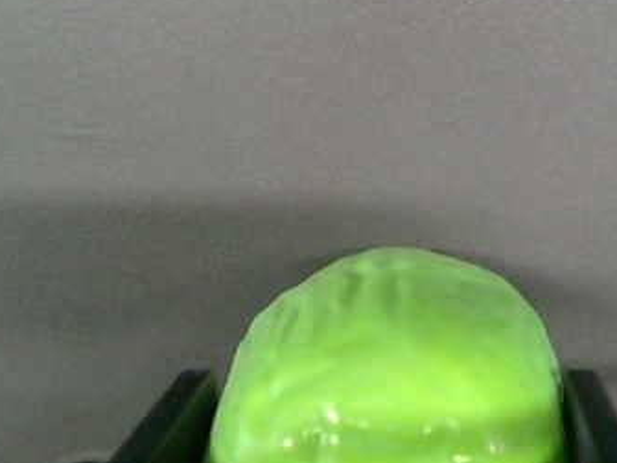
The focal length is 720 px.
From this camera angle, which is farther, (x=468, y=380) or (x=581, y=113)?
(x=581, y=113)

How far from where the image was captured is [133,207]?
0.181 meters

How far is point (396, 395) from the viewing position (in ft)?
0.401

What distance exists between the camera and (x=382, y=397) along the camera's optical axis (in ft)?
0.401

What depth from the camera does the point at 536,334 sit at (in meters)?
0.142

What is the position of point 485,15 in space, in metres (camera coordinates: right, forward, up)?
(0.040, 0.157, 0.050)

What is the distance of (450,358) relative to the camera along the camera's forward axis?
0.126 metres

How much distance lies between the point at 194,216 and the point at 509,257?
77 mm

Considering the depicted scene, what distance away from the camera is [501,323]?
0.135 meters

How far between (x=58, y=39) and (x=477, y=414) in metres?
0.128

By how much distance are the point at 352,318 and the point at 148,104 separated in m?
0.077

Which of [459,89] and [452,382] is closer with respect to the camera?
[452,382]

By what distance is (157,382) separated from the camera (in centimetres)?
19.1

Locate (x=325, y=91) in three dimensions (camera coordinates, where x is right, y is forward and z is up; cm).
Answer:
(0.4, 16.7, 3.3)

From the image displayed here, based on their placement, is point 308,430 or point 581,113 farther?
point 581,113

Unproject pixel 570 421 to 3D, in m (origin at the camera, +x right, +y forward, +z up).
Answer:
(0.052, 0.139, -0.038)

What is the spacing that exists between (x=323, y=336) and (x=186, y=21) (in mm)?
83

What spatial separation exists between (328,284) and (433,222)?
1.54 inches

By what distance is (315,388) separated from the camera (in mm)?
125

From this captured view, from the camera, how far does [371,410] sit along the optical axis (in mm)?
122

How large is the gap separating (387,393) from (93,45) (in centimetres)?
10.9
